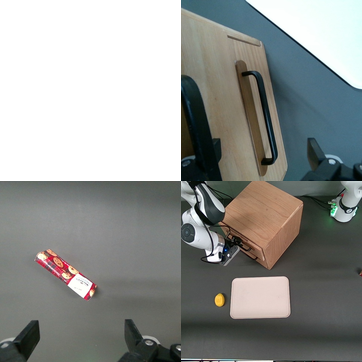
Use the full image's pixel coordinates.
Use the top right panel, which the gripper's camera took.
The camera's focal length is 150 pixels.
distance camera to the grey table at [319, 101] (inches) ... 13.2
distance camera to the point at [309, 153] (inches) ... 4.9
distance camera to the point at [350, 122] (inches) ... 12.5
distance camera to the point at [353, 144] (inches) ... 12.7
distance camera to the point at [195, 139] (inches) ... 4.3
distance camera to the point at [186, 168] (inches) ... 3.7
